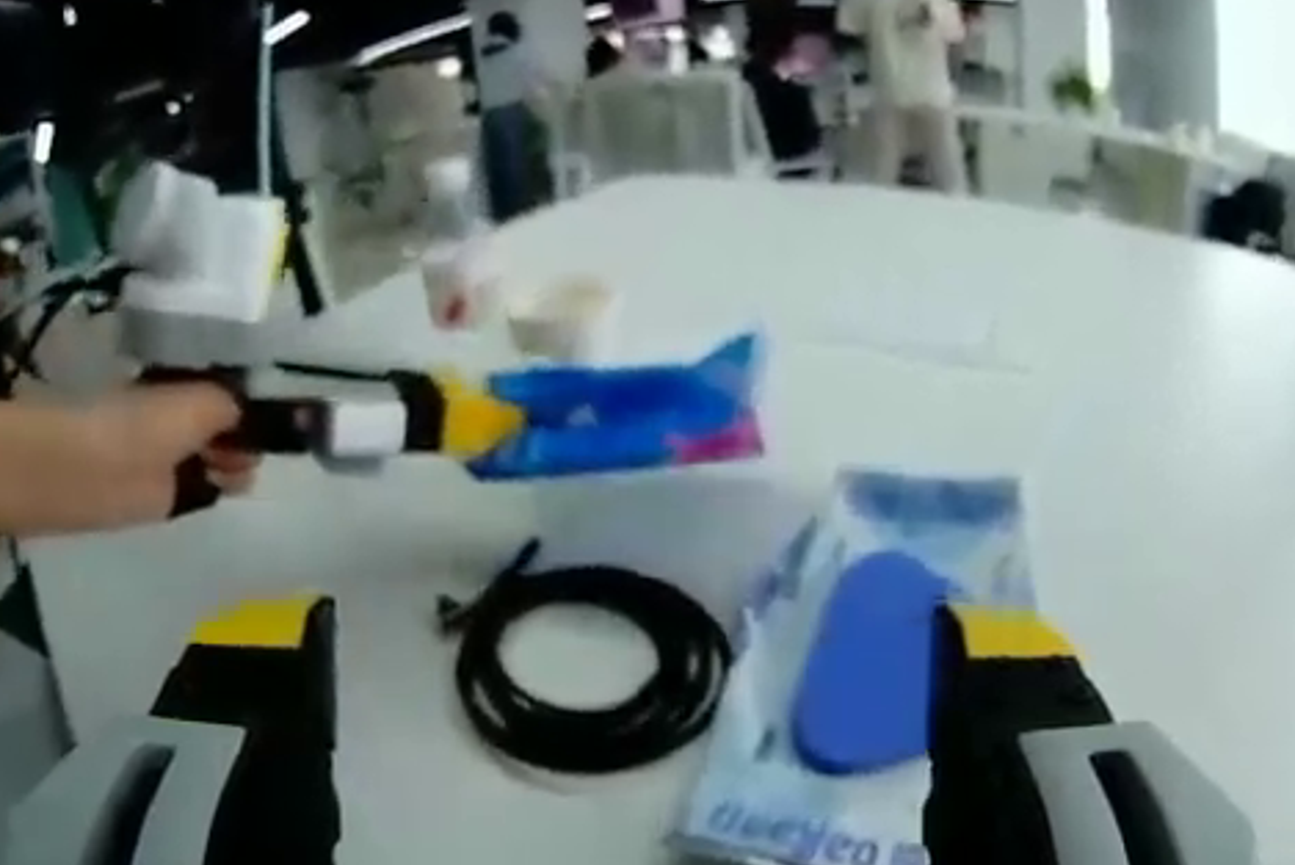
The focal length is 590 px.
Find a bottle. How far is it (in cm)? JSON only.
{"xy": [462, 280], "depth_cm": 38.7}
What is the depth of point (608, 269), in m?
0.665
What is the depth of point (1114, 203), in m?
2.989
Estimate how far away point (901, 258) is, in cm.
60.6
